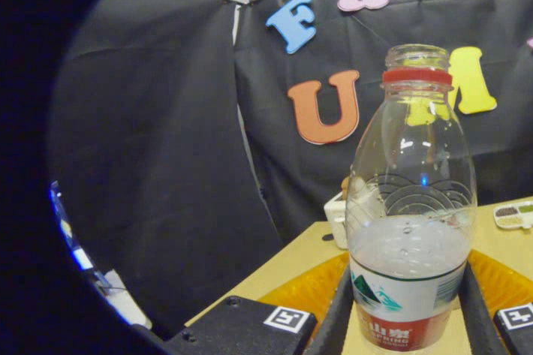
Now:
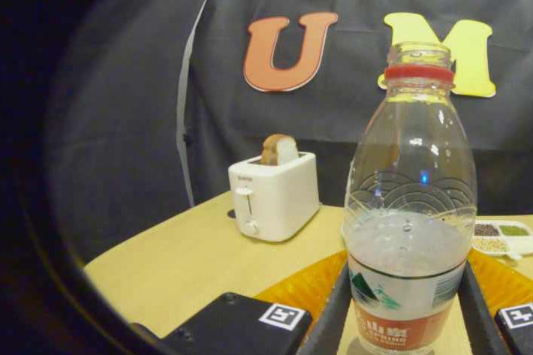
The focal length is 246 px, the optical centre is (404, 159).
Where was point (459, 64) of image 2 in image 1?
[462, 89]
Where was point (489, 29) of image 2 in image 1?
[478, 51]
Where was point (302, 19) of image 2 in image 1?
[331, 79]
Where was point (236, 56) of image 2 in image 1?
[287, 120]
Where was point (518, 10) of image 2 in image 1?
[497, 23]
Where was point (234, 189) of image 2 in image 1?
[331, 219]
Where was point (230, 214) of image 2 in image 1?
[326, 238]
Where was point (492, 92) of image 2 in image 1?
[493, 105]
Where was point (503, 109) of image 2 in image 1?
[505, 116]
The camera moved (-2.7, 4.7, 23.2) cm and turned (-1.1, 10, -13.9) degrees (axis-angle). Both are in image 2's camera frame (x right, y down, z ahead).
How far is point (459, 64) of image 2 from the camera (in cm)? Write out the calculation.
Same point in image 1: (462, 89)
Lens distortion: too large to triangulate
Depth ≈ 65.7 cm
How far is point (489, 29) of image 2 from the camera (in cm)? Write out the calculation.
Same point in image 1: (478, 51)
Lens distortion: too large to triangulate
Depth ≈ 65.5 cm
